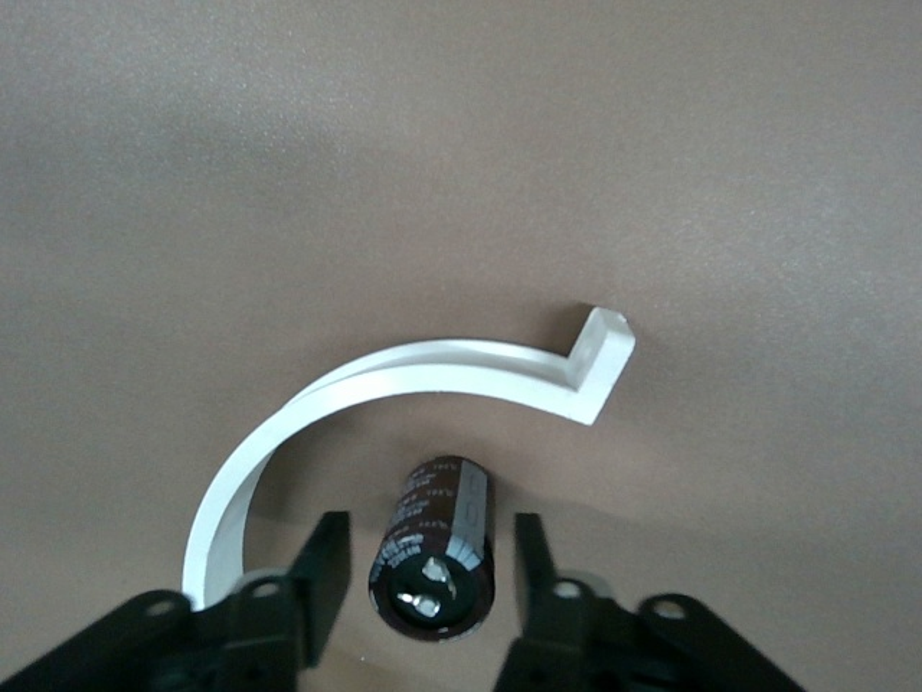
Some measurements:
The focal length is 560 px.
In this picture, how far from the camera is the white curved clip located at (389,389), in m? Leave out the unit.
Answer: 0.14
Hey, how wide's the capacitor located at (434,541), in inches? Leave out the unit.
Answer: 1
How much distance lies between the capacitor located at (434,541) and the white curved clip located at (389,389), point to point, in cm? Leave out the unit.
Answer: 4
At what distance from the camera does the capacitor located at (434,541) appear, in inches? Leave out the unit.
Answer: 5
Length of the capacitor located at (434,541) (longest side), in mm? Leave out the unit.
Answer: 47
